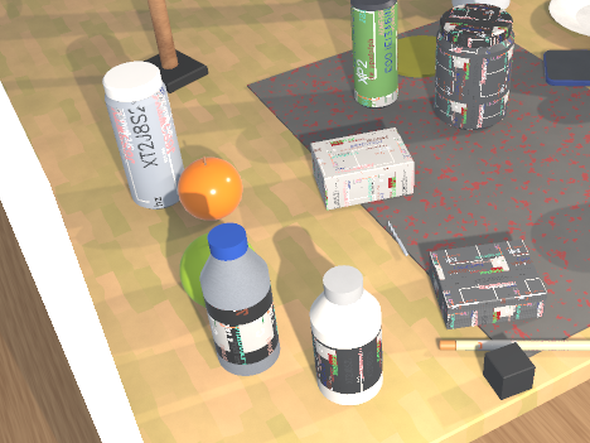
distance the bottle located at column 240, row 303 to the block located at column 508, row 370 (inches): 9
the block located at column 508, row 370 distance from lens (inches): 25
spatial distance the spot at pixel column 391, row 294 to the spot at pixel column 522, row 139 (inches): 11
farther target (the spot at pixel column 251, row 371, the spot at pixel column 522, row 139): spot at pixel column 522, row 139
